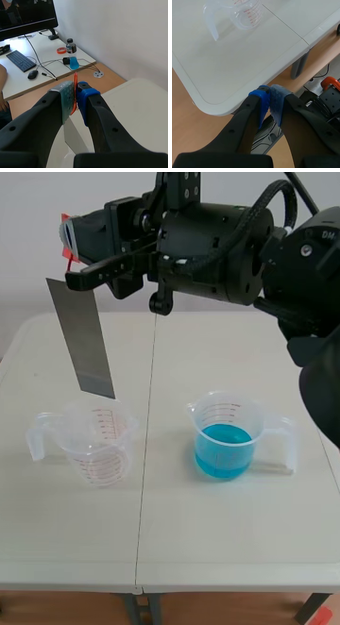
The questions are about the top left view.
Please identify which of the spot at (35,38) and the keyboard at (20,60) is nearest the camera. The keyboard at (20,60).
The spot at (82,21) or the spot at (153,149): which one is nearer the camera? The spot at (153,149).
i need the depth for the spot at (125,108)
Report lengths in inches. 18.4 in.
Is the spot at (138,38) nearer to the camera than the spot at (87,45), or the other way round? The spot at (138,38).
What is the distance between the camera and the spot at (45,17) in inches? 47.7 in.
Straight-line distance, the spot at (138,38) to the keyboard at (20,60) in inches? 38.4 in.
